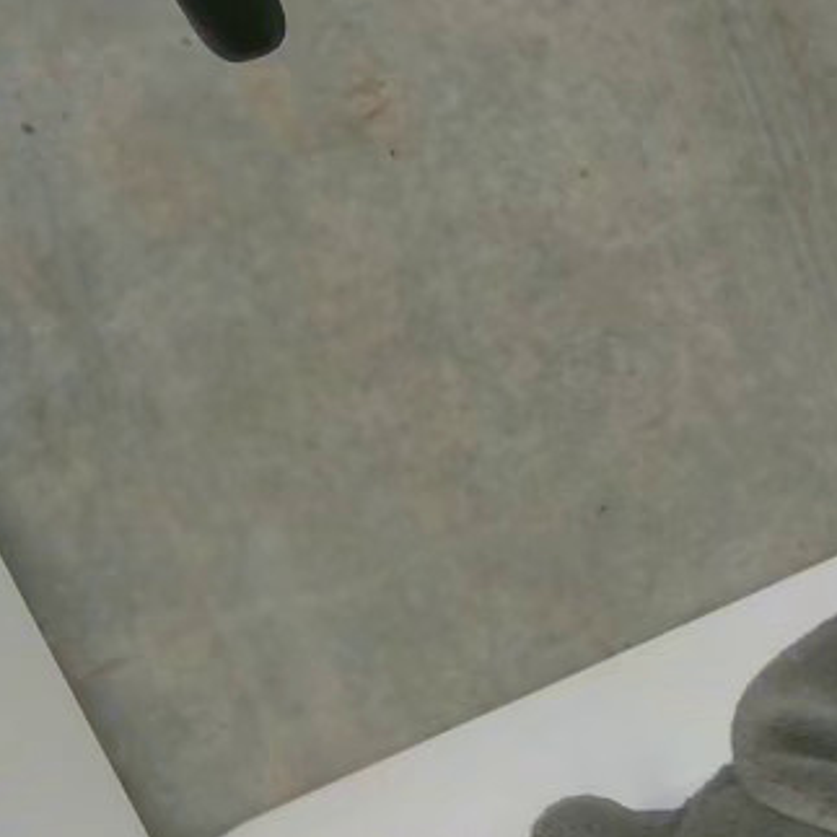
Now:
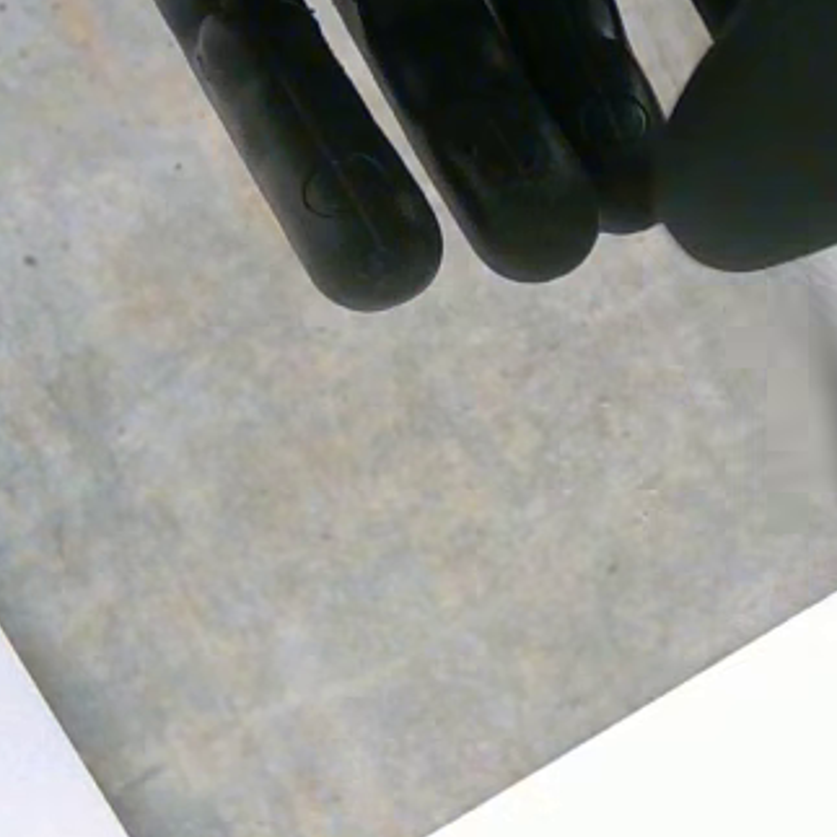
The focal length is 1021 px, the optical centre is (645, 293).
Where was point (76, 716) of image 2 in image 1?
[44, 598]
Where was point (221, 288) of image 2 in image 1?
[223, 177]
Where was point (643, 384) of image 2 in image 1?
[655, 322]
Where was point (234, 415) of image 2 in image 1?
[226, 311]
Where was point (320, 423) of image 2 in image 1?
[314, 328]
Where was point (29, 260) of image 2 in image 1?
[27, 128]
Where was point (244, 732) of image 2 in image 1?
[212, 632]
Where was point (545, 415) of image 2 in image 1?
[549, 344]
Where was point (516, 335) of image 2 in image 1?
[527, 257]
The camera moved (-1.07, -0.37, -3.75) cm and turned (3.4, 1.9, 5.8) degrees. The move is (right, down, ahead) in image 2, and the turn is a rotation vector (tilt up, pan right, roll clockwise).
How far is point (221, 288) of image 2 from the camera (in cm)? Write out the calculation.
Same point in image 1: (223, 177)
Lens distortion: small
With the camera's turn undone = (223, 177) rotated by (-3.4, -1.9, -5.8) degrees = (178, 282)
Shift in x = 178 - 221 = -43 px
Pixels from centre = 178 - 645 = -467 px
Depth = (focal length * move right - pixels from centre * move ahead) / shift = (1021 * (-1.07) - (-467) * (-3.75)) / (-43) = (-1092.47 - 1751.25) / (-43) = -2843.72 / (-43) = 66.1 cm
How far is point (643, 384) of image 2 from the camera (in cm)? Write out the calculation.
Same point in image 1: (655, 322)
Lens distortion: small
With the camera's turn undone = (655, 322) rotated by (-3.4, -1.9, -5.8) degrees = (627, 383)
Shift in x = 627 - 643 = -16 px
Pixels from centre = 627 - 645 = -18 px
Depth = (focal length * move right - pixels from centre * move ahead) / shift = (1021 * (-1.07) - (-18) * (-3.75)) / (-16) = (-1092.47 - 67.5) / (-16) = -1159.97 / (-16) = 72.5 cm
